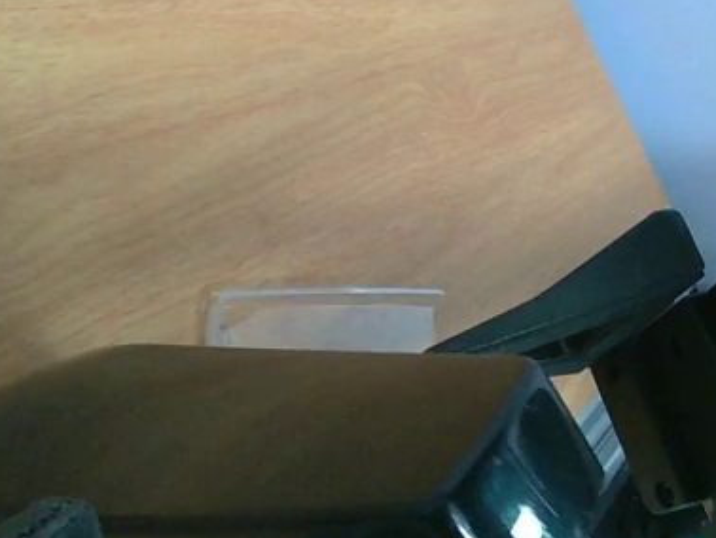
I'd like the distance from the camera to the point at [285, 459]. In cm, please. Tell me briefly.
12.2 centimetres from the camera.
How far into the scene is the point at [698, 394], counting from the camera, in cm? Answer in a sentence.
The point at [698, 394] sits about 20.4 centimetres away.
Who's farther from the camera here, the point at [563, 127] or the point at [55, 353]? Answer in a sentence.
The point at [563, 127] is the more distant one.
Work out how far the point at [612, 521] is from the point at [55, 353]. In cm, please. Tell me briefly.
About 32.5 centimetres.
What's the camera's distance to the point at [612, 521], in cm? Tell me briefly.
Roughly 42.6 centimetres.
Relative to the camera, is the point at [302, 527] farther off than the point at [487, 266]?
no
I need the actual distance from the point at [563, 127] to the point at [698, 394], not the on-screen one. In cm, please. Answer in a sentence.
It's about 40.6 centimetres.
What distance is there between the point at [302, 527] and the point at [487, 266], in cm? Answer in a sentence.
That's roughly 36.1 centimetres.
